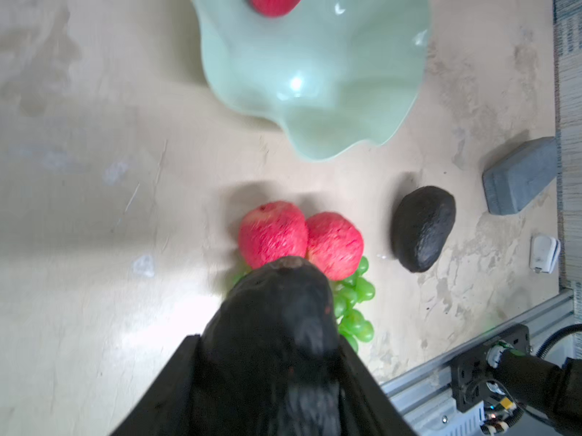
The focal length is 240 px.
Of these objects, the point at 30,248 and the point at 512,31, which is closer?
the point at 30,248

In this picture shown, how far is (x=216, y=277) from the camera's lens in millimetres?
209

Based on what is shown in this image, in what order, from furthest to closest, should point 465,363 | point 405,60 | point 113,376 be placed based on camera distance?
point 465,363 > point 405,60 > point 113,376

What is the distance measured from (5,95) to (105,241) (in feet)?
0.35

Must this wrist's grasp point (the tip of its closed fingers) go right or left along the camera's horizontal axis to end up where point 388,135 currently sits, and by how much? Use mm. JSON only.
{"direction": "right", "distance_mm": 94}

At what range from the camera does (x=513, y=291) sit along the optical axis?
456 millimetres

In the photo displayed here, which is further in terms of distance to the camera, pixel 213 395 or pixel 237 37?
pixel 237 37

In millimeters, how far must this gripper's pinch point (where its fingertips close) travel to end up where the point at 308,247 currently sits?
120

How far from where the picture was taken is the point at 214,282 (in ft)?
0.68

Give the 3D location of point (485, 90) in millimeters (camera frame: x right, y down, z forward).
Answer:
(294, -183, 406)

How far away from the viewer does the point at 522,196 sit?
396 millimetres

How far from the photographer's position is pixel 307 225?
219 mm

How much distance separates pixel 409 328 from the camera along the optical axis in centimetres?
33.5

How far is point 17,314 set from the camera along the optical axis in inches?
5.66

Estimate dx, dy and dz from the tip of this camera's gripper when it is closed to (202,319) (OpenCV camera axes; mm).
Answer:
(-65, 33, 109)

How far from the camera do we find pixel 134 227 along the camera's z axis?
17.6 cm

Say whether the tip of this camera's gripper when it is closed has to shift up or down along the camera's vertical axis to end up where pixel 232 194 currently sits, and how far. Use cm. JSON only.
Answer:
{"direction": "up", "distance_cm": 6.8}

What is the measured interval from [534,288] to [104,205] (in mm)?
665

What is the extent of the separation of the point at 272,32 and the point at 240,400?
257mm

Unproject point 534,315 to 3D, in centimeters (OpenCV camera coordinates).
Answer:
(42.8, 16.1, 49.5)

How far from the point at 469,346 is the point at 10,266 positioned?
1.754 feet

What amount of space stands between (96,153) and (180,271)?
0.10 metres

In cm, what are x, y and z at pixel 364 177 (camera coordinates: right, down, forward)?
(8.1, -4.4, 29.1)

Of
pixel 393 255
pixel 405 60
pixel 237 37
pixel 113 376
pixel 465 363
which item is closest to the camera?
pixel 113 376

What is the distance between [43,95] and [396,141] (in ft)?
1.12

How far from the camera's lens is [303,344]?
0.253ft

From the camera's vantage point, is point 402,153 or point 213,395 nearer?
point 213,395
